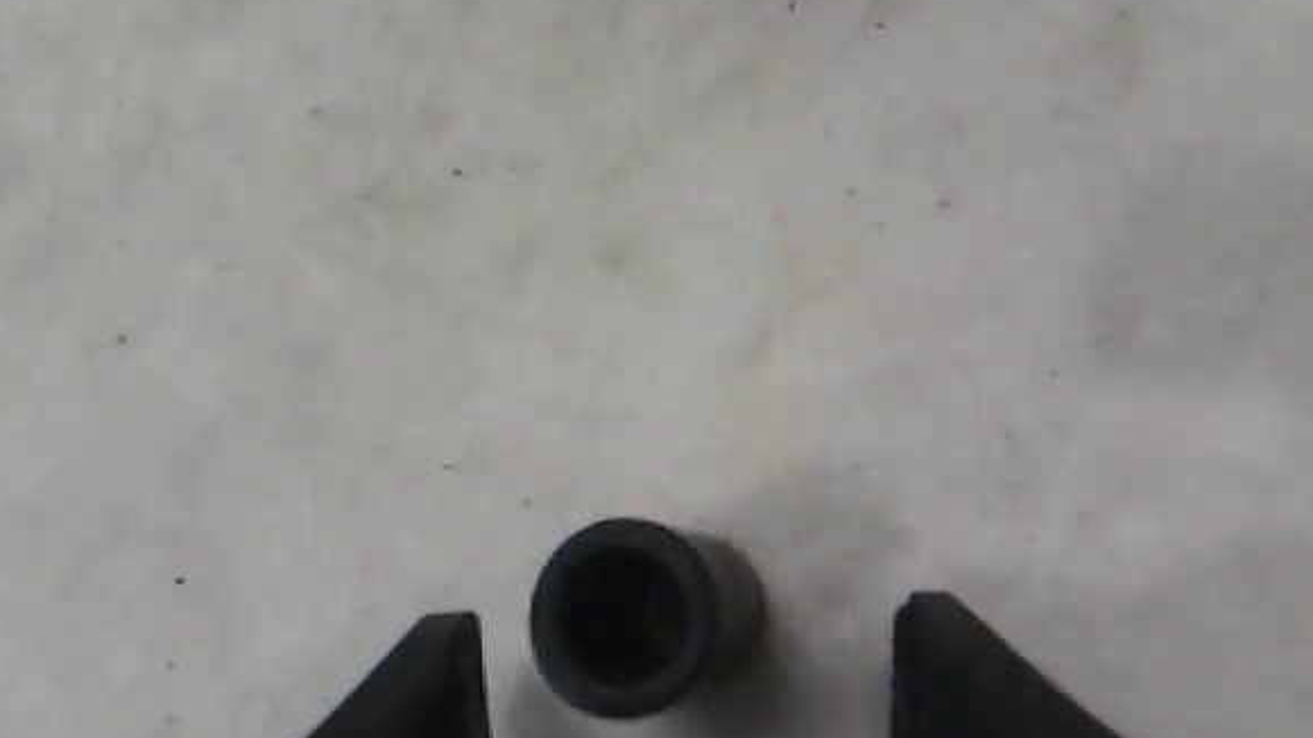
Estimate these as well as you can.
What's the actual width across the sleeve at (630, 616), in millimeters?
19
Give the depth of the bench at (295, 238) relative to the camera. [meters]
0.153
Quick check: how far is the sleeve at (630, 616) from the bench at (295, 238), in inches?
2.8
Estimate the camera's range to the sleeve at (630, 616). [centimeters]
12.8
